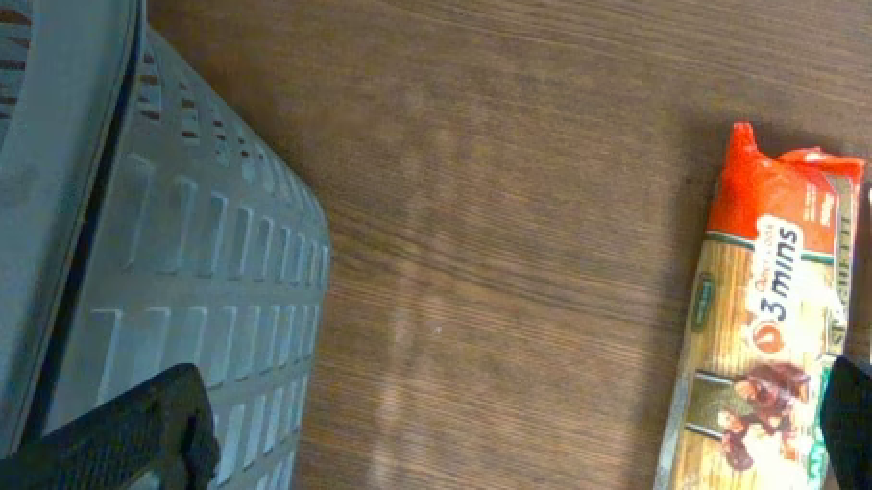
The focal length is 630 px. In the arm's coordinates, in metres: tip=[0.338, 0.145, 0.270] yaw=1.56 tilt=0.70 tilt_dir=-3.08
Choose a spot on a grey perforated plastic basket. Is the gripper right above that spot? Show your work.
Grey perforated plastic basket: pixel (120, 248)
Where the gripper would land: (545, 347)
Offset right in the image ≈ -0.098 m
Offset up in the image ≈ 0.027 m
Image right, in the arm's axes = (cos(yaw), sin(yaw)) = (cos(1.56), sin(1.56)) = (0.011, 1.000)
Image up, in the arm's axes = (-sin(yaw), cos(yaw)) = (-1.000, 0.011)
Move = offset right × image right + offset up × image up = -0.098 × (0.011, 1.000) + 0.027 × (-1.000, 0.011) = (-0.028, -0.098) m
Target = tip + move = (0.338, 0.145) + (-0.028, -0.098) = (0.310, 0.047) m
Distance to move = √((-0.028)² + (-0.098)²) = 0.102 m
Lined up (within 0.02 m)? 0.102 ≥ 0.02, so no
